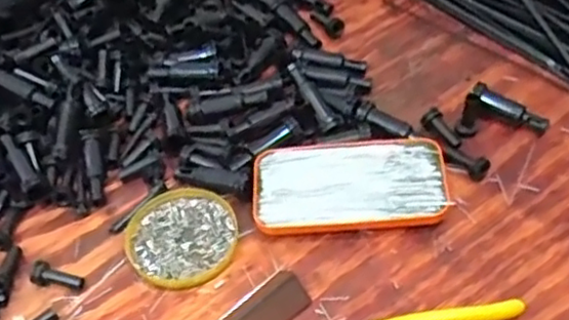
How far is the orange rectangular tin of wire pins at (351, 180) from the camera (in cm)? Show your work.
Endpoints: (252, 193), (446, 179)
Physical size ≈ 14.9 cm
Size in the image = √((446 - 252)² + (193 - 179)²) = 195 px
Focal length ≈ 690 px
Distance = focal length × physical size / size in the image = 690 × 14.9 / 195 = 52.7 cm
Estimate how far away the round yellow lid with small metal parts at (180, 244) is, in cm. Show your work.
Endpoints: (124, 238), (238, 238)
Physical size ≈ 8.7 cm
Size in the image = 238 - 124 = 114 px
Distance = focal length × physical size / size in the image = 690 × 8.7 / 114 = 52.7 cm
